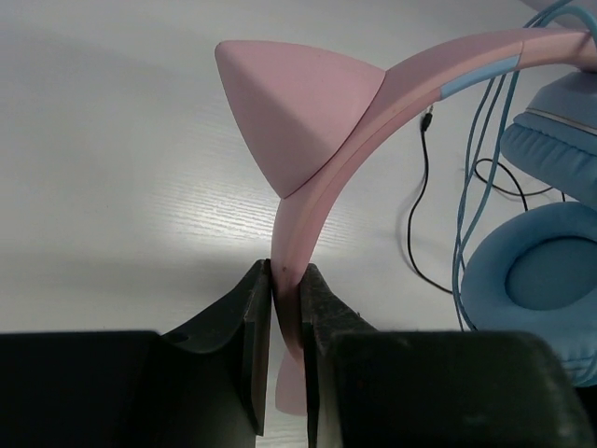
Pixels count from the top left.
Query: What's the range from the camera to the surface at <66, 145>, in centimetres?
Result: 24 centimetres.
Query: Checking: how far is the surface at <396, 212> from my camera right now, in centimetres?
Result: 36 centimetres.
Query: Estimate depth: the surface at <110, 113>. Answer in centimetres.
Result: 26 centimetres.
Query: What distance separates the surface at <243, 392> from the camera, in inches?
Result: 3 inches.
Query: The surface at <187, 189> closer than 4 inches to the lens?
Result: No.
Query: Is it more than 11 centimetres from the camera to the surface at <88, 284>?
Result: Yes.
